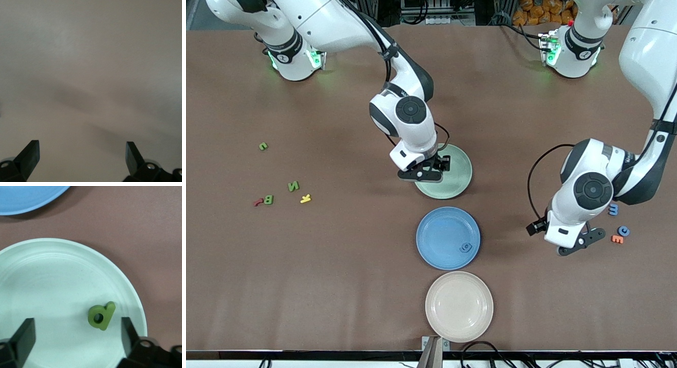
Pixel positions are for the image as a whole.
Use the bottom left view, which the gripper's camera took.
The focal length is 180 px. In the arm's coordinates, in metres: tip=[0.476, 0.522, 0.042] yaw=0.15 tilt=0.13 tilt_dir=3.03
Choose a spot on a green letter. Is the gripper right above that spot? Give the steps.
Green letter: pixel (100, 315)
Where the gripper would land: (84, 306)
Gap right in the picture ~ 0.018 m
Gap up in the picture ~ -0.010 m
Picture right, in the arm's axes = (cos(yaw), sin(yaw)) = (cos(0.15), sin(0.15)) = (0.989, 0.149)
Picture up, in the arm's axes = (-sin(yaw), cos(yaw)) = (-0.149, 0.989)
Move = gap right * picture right + gap up * picture up = 0.018 * (0.989, 0.149) + (-0.010) * (-0.149, 0.989) = (0.019, -0.007) m
Target = tip + move = (0.476, 0.522) + (0.019, -0.007) = (0.495, 0.515) m
Distance to move = sqrt(0.019**2 + (-0.007)**2) = 0.02025 m
Lined up (within 0.02 m)? 0.02025 >= 0.02, so no
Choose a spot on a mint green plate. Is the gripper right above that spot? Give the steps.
Mint green plate: pixel (33, 284)
Where the gripper would land: (84, 306)
Gap right in the picture ~ -0.060 m
Gap up in the picture ~ 0.024 m
Picture right, in the arm's axes = (cos(yaw), sin(yaw)) = (cos(0.15), sin(0.15)) = (0.989, 0.149)
Picture up, in the arm's axes = (-sin(yaw), cos(yaw)) = (-0.149, 0.989)
Move = gap right * picture right + gap up * picture up = -0.060 * (0.989, 0.149) + 0.024 * (-0.149, 0.989) = (-0.063, 0.015) m
Target = tip + move = (0.476, 0.522) + (-0.063, 0.015) = (0.413, 0.537) m
Distance to move = sqrt((-0.063)**2 + 0.015**2) = 0.065 m
Lined up (within 0.02 m)? 0.065 >= 0.02, so no
